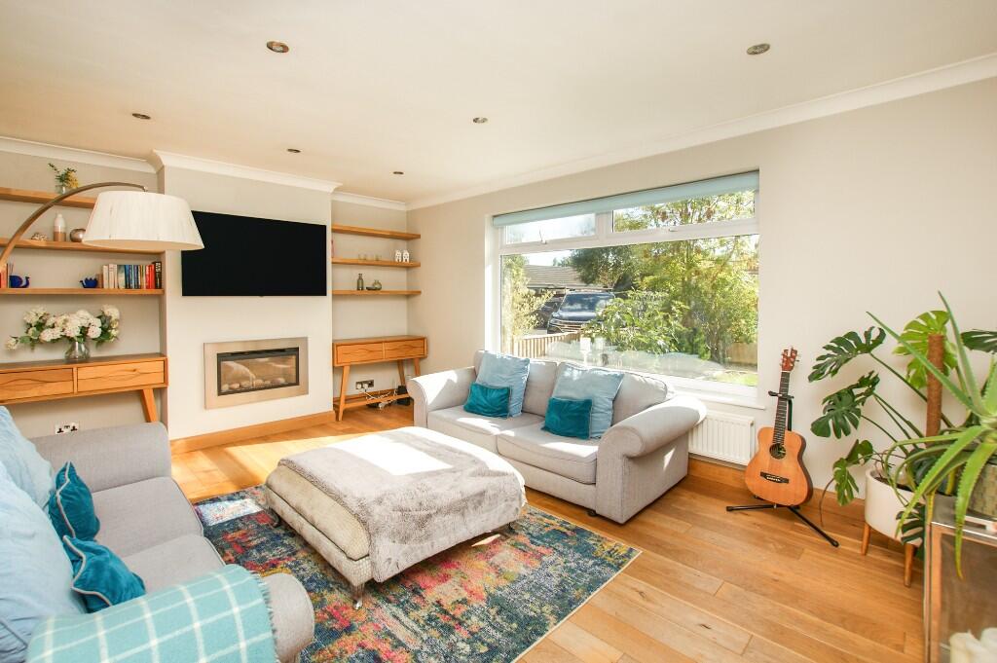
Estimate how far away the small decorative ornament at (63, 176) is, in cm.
339.9
